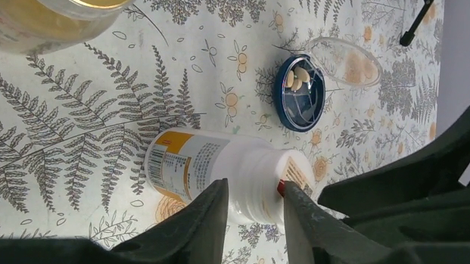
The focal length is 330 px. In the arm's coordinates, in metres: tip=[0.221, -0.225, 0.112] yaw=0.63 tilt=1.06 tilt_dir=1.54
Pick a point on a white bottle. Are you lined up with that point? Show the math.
White bottle: pixel (194, 156)
Spot straight below the gripper: (247, 185)
Gap right in the image ≈ 0.003 m
Gap up in the image ≈ 0.009 m
Image right, in the arm's axes = (cos(yaw), sin(yaw)) = (cos(0.63), sin(0.63)) = (0.808, 0.589)
Image up, in the arm's axes = (-sin(yaw), cos(yaw)) = (-0.589, 0.808)
Move = gap right * image right + gap up * image up = 0.003 * (0.808, 0.589) + 0.009 * (-0.589, 0.808) = (-0.003, 0.009) m
New position = tip + move = (0.221, -0.225) + (-0.003, 0.009) = (0.218, -0.216) m
Length of the move = sqrt((-0.003)^2 + 0.009^2) = 0.009 m
Lined up (within 0.02 m)? 0.009 < 0.02, so yes
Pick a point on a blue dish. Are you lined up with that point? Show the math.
Blue dish: pixel (300, 104)
Spot straight below the gripper: (247, 185)
Gap right in the image ≈ 0.160 m
Gap up in the image ≈ 0.040 m
Image right, in the arm's axes = (cos(yaw), sin(yaw)) = (cos(0.63), sin(0.63)) = (0.808, 0.589)
Image up, in the arm's axes = (-sin(yaw), cos(yaw)) = (-0.589, 0.808)
Move = gap right * image right + gap up * image up = 0.160 * (0.808, 0.589) + 0.040 * (-0.589, 0.808) = (0.106, 0.127) m
New position = tip + move = (0.221, -0.225) + (0.106, 0.127) = (0.327, -0.098) m
Length of the move = sqrt(0.106^2 + 0.127^2) = 0.165 m
Lined up (within 0.02 m)? 0.165 >= 0.02, so no
